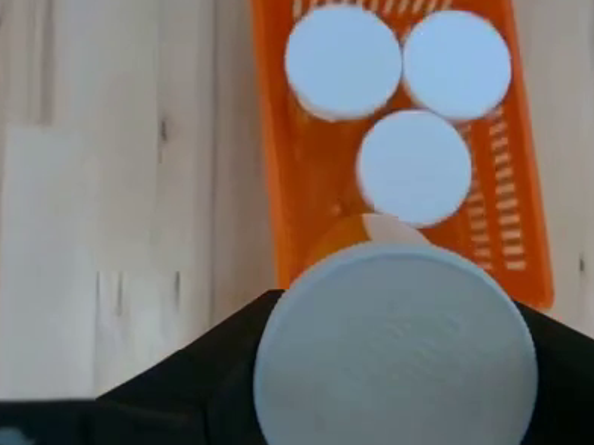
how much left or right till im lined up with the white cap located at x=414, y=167 About 1.7 cm to the right, I think.
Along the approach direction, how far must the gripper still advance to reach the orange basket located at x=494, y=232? The orange basket located at x=494, y=232: 12.5 cm.
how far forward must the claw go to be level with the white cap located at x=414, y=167 8.8 cm more.
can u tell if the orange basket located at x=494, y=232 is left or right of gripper Right, no doubt.
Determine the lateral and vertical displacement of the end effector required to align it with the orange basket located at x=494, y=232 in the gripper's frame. You'd move 6.3 cm to the right and 2.7 cm down.
